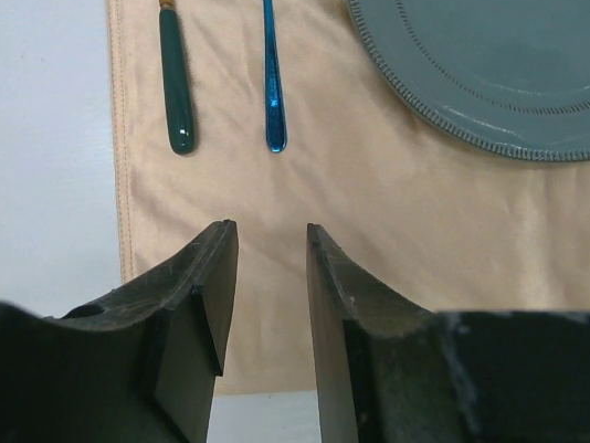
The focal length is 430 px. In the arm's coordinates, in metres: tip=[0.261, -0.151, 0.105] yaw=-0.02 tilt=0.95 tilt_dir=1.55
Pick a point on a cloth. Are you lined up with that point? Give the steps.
Cloth: at (462, 227)
Spot straight below the gripper: (277, 221)
Offset right in the image ≈ 0.103 m
Offset up in the image ≈ -0.002 m
Image right, in the arm's axes = (cos(yaw), sin(yaw)) = (cos(-0.02), sin(-0.02)) = (1.000, -0.020)
Image up, in the arm's axes = (-sin(yaw), cos(yaw)) = (0.020, 1.000)
Move = offset right · image right + offset up · image up = 0.103 · (1.000, -0.020) + (-0.002) · (0.020, 1.000) = (0.103, -0.004) m
Goal = tip + move = (0.261, -0.151) + (0.103, -0.004) = (0.364, -0.155) m
Length of the move = √(0.103² + (-0.004)²) = 0.103 m
Lined up (within 0.02 m)? 0.103 ≥ 0.02, so no
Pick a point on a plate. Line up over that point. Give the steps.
Plate: at (494, 17)
Spot straight below the gripper: (277, 221)
Offset right in the image ≈ 0.120 m
Offset up in the image ≈ 0.114 m
Image right, in the arm's axes = (cos(yaw), sin(yaw)) = (cos(-0.02), sin(-0.02)) = (1.000, -0.020)
Image up, in the arm's axes = (-sin(yaw), cos(yaw)) = (0.020, 1.000)
Move = offset right · image right + offset up · image up = 0.120 · (1.000, -0.020) + 0.114 · (0.020, 1.000) = (0.122, 0.112) m
Goal = tip + move = (0.261, -0.151) + (0.122, 0.112) = (0.383, -0.039) m
Length of the move = √(0.122² + 0.112²) = 0.166 m
Already lined up (within 0.02 m)? 0.166 ≥ 0.02, so no
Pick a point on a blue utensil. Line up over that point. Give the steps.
Blue utensil: at (275, 123)
Spot straight below the gripper: (277, 221)
Offset right in the image ≈ -0.002 m
Offset up in the image ≈ 0.055 m
Image right, in the arm's axes = (cos(yaw), sin(yaw)) = (cos(-0.02), sin(-0.02)) = (1.000, -0.020)
Image up, in the arm's axes = (-sin(yaw), cos(yaw)) = (0.020, 1.000)
Move = offset right · image right + offset up · image up = -0.002 · (1.000, -0.020) + 0.055 · (0.020, 1.000) = (-0.001, 0.055) m
Goal = tip + move = (0.261, -0.151) + (-0.001, 0.055) = (0.260, -0.096) m
Length of the move = √((-0.001)² + 0.055²) = 0.055 m
Already lined up (within 0.02 m)? 0.055 ≥ 0.02, so no
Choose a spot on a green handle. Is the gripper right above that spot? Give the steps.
Green handle: at (177, 94)
Spot straight below the gripper: (277, 221)
Offset right in the image ≈ -0.055 m
Offset up in the image ≈ 0.069 m
Image right, in the arm's axes = (cos(yaw), sin(yaw)) = (cos(-0.02), sin(-0.02)) = (1.000, -0.020)
Image up, in the arm's axes = (-sin(yaw), cos(yaw)) = (0.020, 1.000)
Move = offset right · image right + offset up · image up = -0.055 · (1.000, -0.020) + 0.069 · (0.020, 1.000) = (-0.054, 0.070) m
Goal = tip + move = (0.261, -0.151) + (-0.054, 0.070) = (0.207, -0.081) m
Length of the move = √((-0.054)² + 0.070²) = 0.088 m
Lined up (within 0.02 m)? 0.088 ≥ 0.02, so no
